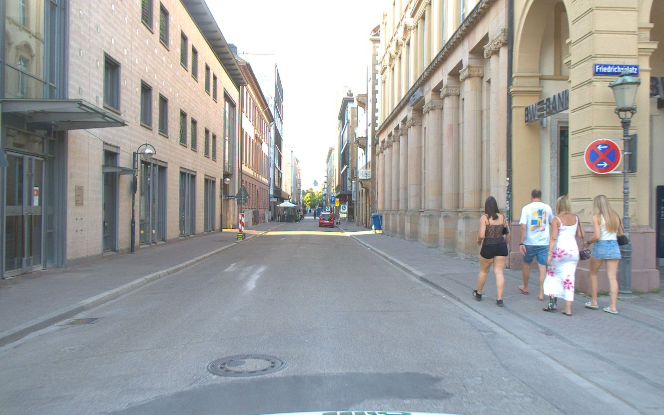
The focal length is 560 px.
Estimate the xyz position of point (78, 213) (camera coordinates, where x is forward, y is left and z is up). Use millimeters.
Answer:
(15049, 6978, -234)

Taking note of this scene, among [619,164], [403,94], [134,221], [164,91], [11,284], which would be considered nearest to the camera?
[619,164]

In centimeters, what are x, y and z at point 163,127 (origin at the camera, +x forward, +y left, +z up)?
(2403, 748, 315)

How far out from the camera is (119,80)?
1830 cm

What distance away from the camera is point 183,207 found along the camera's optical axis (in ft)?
91.8

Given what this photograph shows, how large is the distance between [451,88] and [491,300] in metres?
13.0

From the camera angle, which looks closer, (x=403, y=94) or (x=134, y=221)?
(x=134, y=221)

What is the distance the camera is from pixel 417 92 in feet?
84.9

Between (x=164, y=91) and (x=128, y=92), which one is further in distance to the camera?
(x=164, y=91)

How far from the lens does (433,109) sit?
932 inches

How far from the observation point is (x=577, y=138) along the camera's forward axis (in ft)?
35.1

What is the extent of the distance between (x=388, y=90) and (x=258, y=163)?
28725 millimetres

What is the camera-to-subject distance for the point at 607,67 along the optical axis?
10068mm

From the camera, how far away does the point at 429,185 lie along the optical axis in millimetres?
24335

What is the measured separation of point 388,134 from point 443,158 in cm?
1448

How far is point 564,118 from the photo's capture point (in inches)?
547

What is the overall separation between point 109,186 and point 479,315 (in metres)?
13.9

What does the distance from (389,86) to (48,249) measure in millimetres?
27868

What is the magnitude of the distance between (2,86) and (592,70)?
1178 cm

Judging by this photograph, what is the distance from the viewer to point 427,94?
24.5 meters

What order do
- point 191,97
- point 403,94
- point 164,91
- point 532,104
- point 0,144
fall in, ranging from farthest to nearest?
1. point 403,94
2. point 191,97
3. point 164,91
4. point 532,104
5. point 0,144

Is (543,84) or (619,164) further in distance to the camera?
(543,84)

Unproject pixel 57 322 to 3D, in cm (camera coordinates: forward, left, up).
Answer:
(811, 406, -164)
